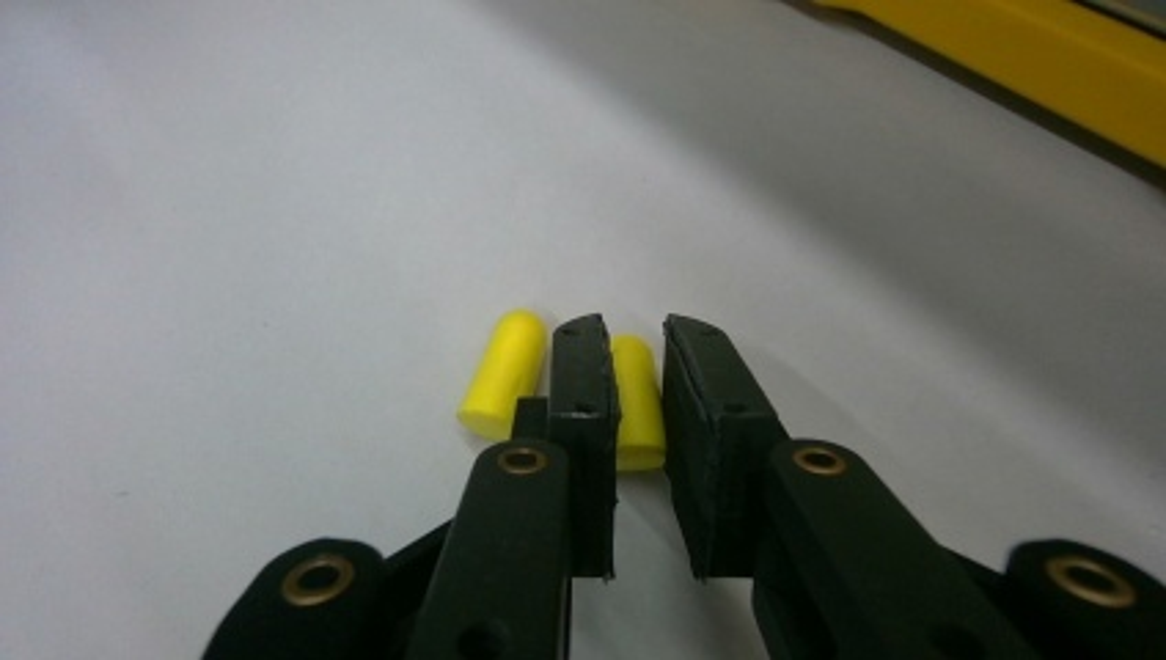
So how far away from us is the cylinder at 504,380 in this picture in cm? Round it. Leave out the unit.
9
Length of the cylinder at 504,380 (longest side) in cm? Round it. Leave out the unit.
2
